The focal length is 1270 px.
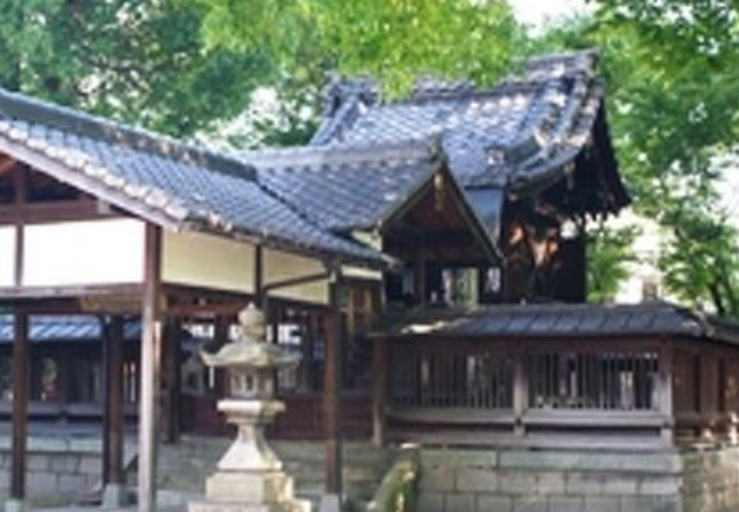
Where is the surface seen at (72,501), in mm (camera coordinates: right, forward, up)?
(-4755, 20283, -3925)

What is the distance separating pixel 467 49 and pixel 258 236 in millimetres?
3127

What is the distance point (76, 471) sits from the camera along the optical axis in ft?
74.0

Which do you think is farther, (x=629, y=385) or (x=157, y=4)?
(x=157, y=4)

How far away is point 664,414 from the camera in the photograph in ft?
61.1

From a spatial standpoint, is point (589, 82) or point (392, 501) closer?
point (392, 501)

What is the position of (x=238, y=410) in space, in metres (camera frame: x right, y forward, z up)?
(-1.38, 13.40, -1.63)

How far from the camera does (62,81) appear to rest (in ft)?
87.5

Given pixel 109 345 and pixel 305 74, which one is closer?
pixel 109 345

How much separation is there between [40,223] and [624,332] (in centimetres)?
853

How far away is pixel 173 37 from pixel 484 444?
40.8ft

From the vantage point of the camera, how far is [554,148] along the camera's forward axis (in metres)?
25.3

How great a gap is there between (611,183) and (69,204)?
16.8 metres

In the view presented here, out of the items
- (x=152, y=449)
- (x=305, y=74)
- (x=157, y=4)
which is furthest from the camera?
(x=305, y=74)

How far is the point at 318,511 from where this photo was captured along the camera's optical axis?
17.6m

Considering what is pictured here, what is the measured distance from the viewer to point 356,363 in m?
20.4

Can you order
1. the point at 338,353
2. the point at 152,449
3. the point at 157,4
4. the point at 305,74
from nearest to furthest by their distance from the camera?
1. the point at 152,449
2. the point at 338,353
3. the point at 157,4
4. the point at 305,74

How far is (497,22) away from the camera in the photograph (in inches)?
552

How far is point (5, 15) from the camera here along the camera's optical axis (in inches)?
989

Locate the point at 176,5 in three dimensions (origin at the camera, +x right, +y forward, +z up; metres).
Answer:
(-4.11, 26.85, 5.32)

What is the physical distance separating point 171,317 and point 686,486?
26.0ft

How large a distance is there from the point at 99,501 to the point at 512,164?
9751mm

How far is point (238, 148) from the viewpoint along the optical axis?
33.1 m
